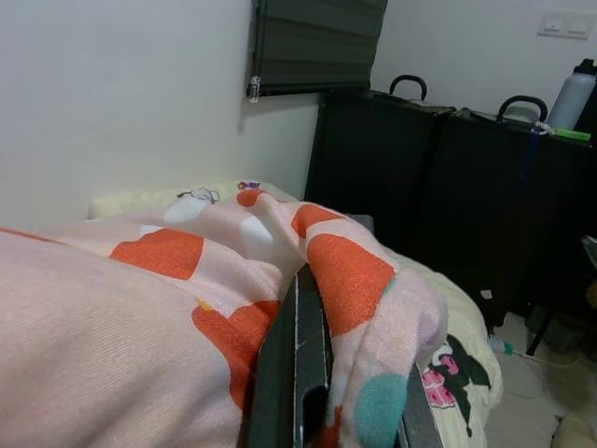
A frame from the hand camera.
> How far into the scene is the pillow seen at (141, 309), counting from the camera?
The depth is 7.3 centimeters.
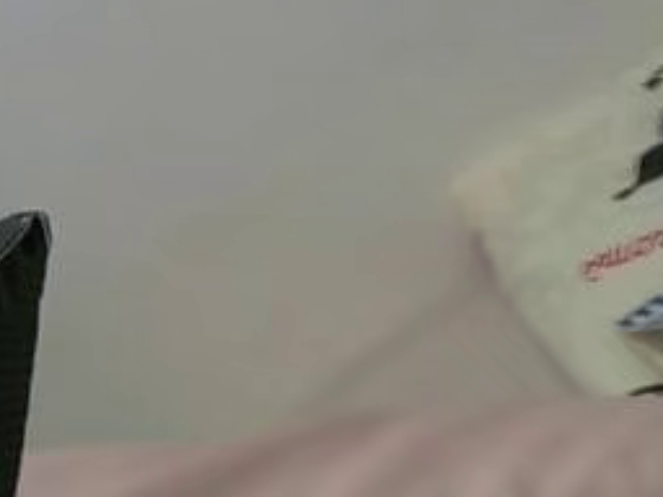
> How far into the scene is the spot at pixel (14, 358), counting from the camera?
The depth is 10.0 centimeters.
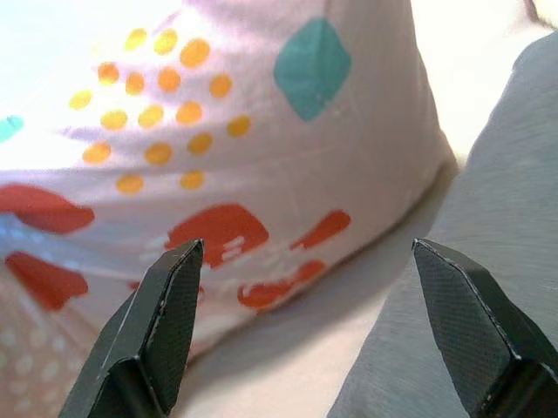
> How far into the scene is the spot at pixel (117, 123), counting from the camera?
The depth is 23.9 centimeters.
